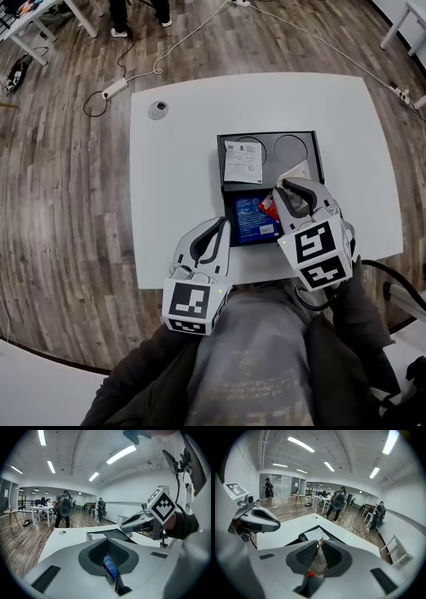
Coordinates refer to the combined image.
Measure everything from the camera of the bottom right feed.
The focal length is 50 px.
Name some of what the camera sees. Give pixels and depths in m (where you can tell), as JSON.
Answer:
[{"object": "beige packet", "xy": [319, 560]}, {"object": "tray", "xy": [301, 536], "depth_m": 0.205}]

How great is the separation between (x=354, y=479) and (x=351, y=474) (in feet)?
1.53

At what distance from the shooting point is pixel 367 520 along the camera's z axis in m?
3.09

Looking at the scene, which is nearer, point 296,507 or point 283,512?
point 283,512

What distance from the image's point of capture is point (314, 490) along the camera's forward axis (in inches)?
207.40

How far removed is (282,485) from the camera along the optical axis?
3366 millimetres

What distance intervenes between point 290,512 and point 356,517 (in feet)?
13.55

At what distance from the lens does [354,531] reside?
5.693 ft

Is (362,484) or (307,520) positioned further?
(362,484)

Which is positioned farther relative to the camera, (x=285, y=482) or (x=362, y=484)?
(x=285, y=482)

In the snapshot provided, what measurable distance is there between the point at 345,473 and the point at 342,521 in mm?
3809

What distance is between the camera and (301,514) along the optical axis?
6.786ft

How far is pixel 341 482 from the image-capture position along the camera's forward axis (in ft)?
11.77

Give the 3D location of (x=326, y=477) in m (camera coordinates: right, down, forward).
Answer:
(0.499, -3.490, 3.894)

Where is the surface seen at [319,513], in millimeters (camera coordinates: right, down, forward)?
(-59, -126, 2553)

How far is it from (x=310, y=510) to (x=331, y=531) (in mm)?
2310

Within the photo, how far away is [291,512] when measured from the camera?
2.03 m

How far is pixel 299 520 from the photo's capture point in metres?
0.43
